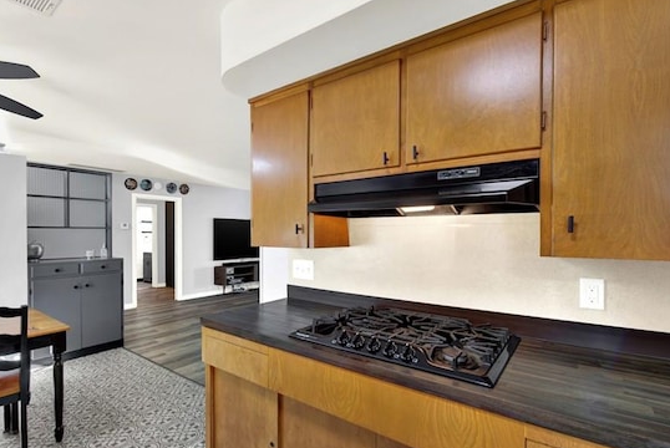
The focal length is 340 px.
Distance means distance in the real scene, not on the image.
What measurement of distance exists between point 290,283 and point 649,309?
174 cm

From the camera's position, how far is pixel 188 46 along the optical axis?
82.2 inches

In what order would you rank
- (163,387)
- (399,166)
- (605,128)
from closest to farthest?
(605,128) → (399,166) → (163,387)

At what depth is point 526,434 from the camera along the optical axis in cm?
92

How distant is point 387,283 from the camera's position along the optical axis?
6.23 feet

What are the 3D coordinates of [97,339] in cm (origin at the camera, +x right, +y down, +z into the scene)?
(-275, 133, 377)

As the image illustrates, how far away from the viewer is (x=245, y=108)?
122 inches

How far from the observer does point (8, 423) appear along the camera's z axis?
87.2 inches

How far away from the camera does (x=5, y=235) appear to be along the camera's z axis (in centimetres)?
323

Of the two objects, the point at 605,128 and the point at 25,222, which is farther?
the point at 25,222

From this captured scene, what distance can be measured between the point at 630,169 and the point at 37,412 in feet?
12.6

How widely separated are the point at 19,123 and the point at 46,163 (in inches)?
46.8

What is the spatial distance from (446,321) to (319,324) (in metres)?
0.57

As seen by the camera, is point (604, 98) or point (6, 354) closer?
point (604, 98)

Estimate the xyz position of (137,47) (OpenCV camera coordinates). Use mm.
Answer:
(-1218, -1081, 2075)

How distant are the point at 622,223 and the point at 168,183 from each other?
6.62 m

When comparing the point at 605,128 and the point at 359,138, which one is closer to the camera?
the point at 605,128

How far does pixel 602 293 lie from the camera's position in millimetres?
1379

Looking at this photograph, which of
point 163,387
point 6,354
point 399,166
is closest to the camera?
point 399,166

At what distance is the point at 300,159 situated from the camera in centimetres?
186

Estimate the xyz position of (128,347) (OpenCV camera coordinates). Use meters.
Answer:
(-2.50, 1.50, 3.96)

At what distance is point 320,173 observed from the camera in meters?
1.78

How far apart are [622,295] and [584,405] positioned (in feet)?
2.01
